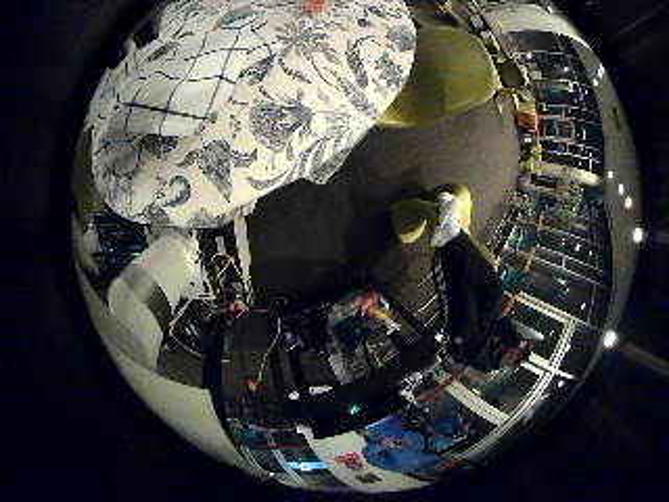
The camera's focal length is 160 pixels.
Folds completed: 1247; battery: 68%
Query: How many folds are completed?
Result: 1247 folds
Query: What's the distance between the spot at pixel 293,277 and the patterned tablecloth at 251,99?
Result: About 112.3 centimetres.
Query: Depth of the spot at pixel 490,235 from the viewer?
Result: Its depth is about 282.5 centimetres.
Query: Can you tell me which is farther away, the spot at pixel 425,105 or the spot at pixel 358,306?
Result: The spot at pixel 358,306 lies farther out.
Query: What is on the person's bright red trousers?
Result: The person's trousers aren't red; they look black.
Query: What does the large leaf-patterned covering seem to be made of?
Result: It seems to be made of fabric.
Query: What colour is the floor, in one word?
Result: Grey
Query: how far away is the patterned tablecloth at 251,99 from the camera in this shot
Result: That's 15.8 centimetres.
